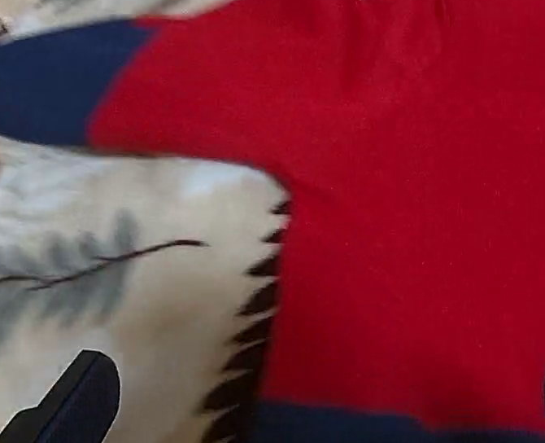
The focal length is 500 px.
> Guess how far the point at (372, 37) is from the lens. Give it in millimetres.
259 millimetres.
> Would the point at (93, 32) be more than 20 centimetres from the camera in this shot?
Yes.
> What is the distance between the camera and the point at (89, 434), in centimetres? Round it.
10 centimetres.
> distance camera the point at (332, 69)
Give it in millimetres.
247 millimetres.
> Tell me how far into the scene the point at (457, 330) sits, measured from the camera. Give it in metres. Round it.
0.17 metres.
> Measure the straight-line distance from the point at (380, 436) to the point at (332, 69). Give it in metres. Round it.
0.18 metres.
